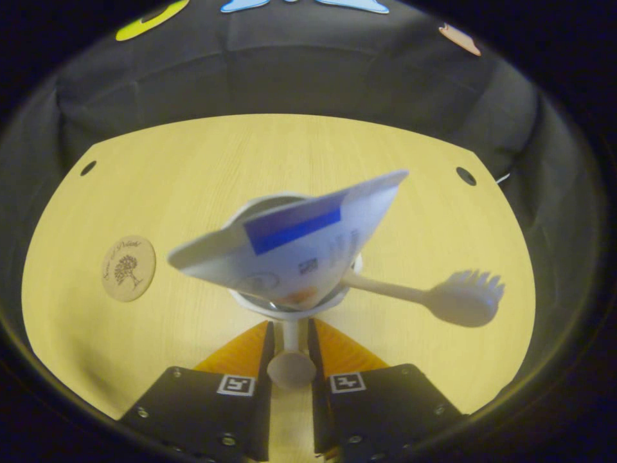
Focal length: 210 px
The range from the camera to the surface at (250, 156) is 26.9 centimetres.
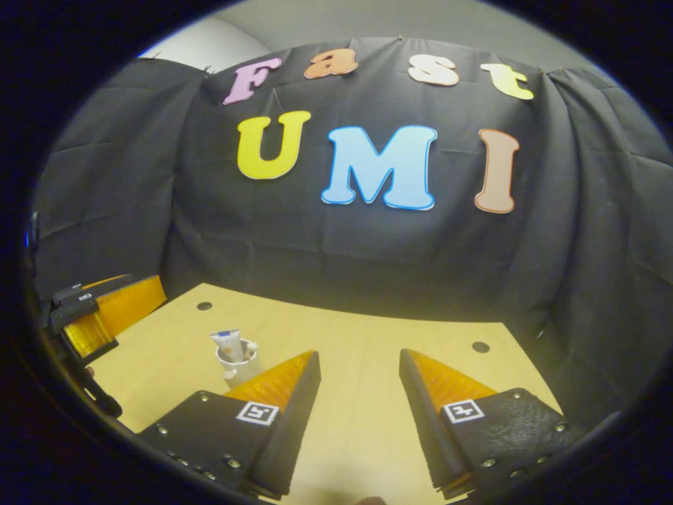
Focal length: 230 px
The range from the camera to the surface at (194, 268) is 90.3 centimetres.
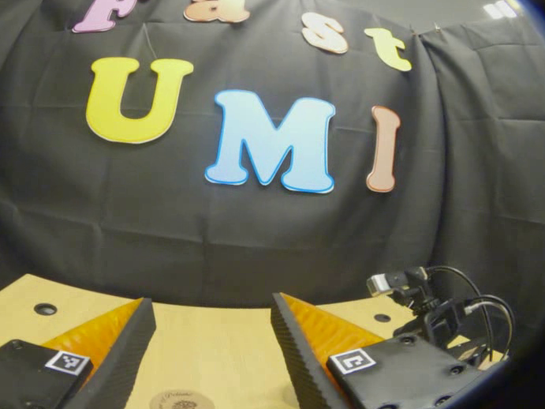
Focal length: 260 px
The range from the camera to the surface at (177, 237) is 71.5 centimetres.
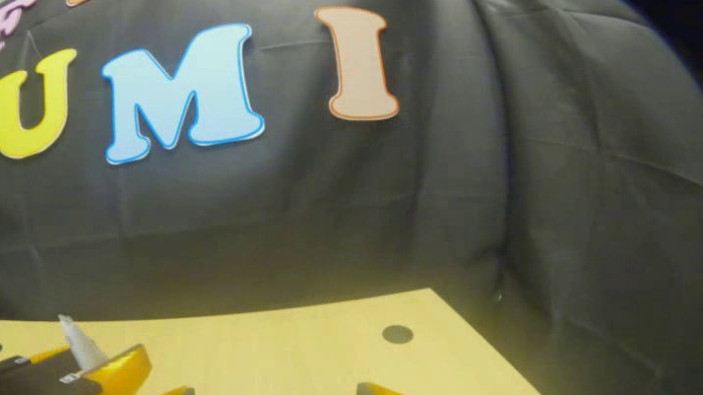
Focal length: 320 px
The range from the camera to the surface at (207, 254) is 56.5 centimetres.
